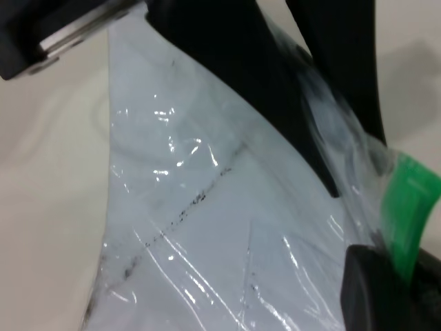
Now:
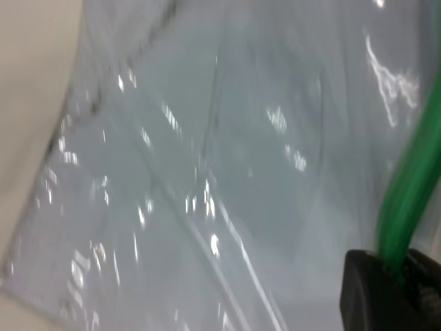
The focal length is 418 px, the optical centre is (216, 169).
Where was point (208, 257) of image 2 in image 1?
out of view
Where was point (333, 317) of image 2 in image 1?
out of view
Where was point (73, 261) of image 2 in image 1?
out of view
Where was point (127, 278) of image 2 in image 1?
out of view
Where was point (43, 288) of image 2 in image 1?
out of view
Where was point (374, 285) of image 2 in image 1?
on the gripper
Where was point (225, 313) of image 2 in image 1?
out of view
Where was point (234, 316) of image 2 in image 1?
out of view
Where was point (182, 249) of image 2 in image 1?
out of view
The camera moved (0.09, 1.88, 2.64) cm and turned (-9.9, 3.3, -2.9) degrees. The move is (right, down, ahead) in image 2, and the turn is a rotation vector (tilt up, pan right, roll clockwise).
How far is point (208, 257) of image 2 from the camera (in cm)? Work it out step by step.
Match in image 1: out of view, so can't triangulate
Estimated depth ≈ 23.7 cm
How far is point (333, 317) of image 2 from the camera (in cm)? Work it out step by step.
Match in image 1: out of view, so can't triangulate
Estimated depth ≈ 22.0 cm
